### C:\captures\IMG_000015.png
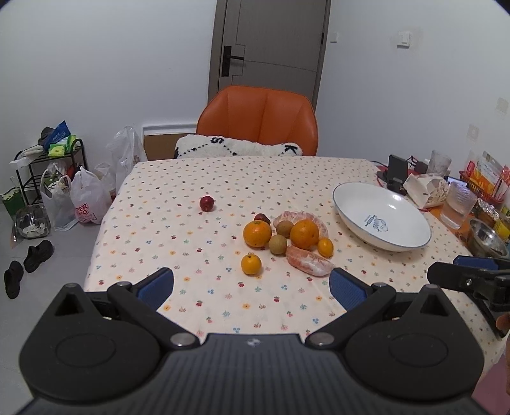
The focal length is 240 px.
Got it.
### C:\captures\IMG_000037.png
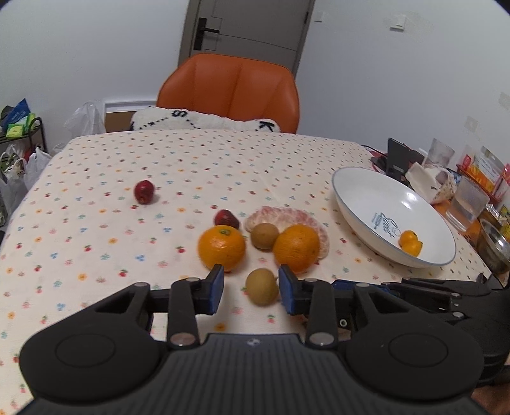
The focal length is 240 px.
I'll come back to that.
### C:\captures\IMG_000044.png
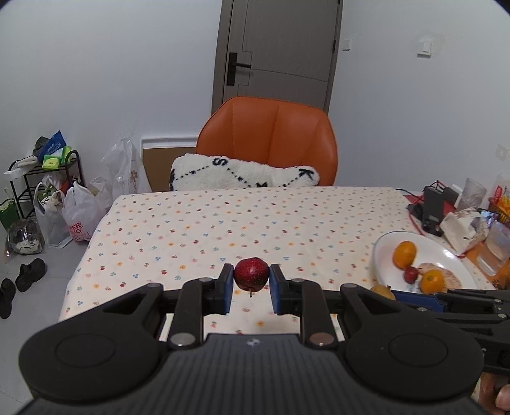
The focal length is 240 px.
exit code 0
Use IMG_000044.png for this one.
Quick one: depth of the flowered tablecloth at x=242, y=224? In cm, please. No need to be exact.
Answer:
Around 39 cm.
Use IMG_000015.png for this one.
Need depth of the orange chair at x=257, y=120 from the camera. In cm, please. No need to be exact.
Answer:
Around 92 cm.
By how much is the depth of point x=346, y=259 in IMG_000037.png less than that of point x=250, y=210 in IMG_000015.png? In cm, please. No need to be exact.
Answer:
18 cm.
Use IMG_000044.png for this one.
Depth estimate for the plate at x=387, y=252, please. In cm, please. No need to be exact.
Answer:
Around 32 cm.
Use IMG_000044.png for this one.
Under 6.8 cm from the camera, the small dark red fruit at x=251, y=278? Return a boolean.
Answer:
False
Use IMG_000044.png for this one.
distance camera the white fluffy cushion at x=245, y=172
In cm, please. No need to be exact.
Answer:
Around 73 cm.
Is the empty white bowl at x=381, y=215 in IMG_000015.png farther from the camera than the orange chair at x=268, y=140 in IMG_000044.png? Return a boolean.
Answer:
False
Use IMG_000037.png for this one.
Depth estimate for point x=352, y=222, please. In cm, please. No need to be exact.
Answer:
Around 24 cm.
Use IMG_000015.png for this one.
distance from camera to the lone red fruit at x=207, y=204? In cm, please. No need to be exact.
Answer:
Around 39 cm.
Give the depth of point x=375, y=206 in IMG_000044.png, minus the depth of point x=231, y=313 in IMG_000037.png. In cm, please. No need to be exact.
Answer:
33 cm.
